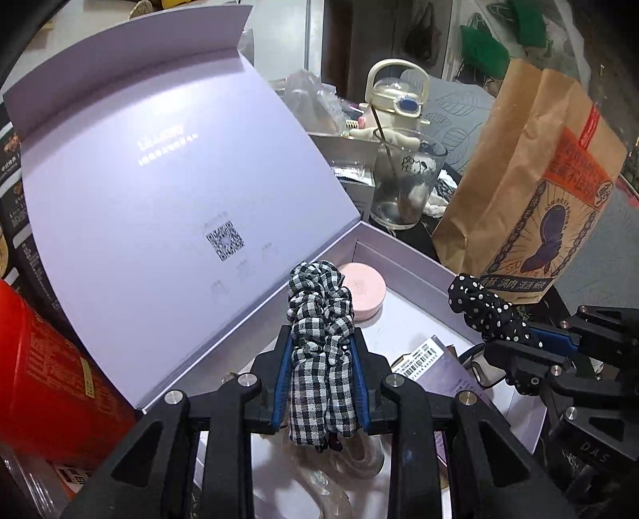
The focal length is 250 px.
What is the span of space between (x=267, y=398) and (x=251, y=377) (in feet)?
0.034

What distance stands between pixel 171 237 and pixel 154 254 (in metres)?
0.014

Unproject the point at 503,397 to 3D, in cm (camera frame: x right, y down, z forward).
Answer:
(17.2, 11.8, 15.6)

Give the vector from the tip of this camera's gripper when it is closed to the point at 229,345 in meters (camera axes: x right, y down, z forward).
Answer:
(-0.055, 0.013, 0.012)

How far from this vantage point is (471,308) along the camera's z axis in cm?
12.0

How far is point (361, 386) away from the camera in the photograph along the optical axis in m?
0.078

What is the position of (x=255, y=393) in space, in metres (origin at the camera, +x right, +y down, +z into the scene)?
(-0.021, 0.042, 0.074)

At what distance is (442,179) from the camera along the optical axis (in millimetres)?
398

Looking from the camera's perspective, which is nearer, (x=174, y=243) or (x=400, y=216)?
(x=174, y=243)

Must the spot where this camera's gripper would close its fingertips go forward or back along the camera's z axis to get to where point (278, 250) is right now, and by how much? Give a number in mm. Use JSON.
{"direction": "forward", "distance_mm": 31}

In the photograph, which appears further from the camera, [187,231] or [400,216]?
[400,216]

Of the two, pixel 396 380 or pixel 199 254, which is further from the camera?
pixel 199 254

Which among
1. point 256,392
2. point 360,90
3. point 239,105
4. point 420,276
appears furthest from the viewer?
point 360,90

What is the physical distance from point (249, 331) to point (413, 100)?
331 millimetres

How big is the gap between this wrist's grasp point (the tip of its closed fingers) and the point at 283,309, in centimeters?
5.3

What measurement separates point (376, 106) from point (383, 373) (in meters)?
0.337

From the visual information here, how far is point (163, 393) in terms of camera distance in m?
0.108

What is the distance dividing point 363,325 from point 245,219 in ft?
0.424

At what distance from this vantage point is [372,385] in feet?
0.253

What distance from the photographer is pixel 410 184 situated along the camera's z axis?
246mm

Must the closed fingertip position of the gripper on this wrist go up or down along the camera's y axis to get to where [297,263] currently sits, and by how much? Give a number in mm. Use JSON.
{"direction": "up", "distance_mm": 39}

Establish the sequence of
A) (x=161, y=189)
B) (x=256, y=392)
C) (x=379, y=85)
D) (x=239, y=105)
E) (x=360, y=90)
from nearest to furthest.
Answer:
(x=256, y=392) → (x=161, y=189) → (x=239, y=105) → (x=379, y=85) → (x=360, y=90)

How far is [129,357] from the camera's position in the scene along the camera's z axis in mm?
101

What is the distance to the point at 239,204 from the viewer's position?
0.149 metres

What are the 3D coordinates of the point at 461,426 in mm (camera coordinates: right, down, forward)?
(43, 47, 54)

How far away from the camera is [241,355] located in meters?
0.160

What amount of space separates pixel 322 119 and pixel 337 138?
0.079 meters
